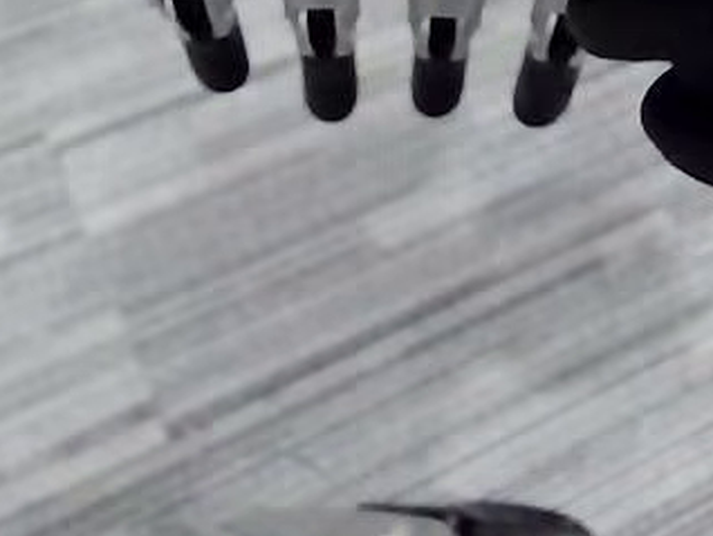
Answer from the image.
what depth is the surface at (23, 290) at
Answer in metres.
0.589

The surface at (265, 247) is how far from the camera, in metres?
0.602

Checking: how far is the surface at (229, 463) from my camera right now, in metres?
0.530

Quick one: depth of the surface at (77, 534), in metres?
0.511

The surface at (176, 259) is it farther from camera than the surface at (88, 25)? Write 1 for yes and 0 for no.
0

